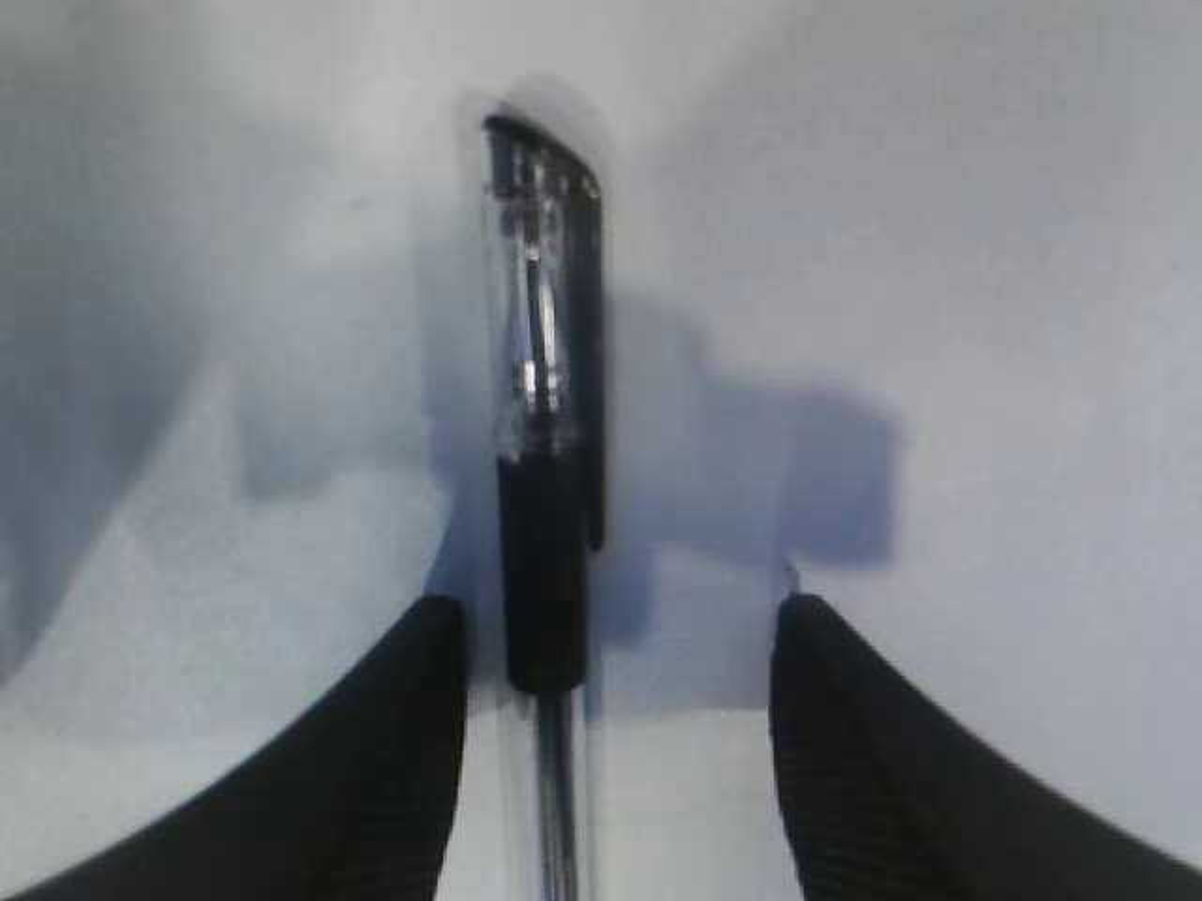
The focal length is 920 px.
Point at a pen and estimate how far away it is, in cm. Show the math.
Pixel: (545, 196)
Edge pixels: (500, 509), (603, 505)
Size in the image = √((603 - 500)² + (509 - 505)²) = 103 px
True size ≈ 1.2 cm
Depth = focal length × true size / size in the image = 920 × 1.2 / 103 = 10.7 cm
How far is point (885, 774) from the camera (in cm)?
7.9
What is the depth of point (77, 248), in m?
0.100
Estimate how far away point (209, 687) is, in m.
0.117
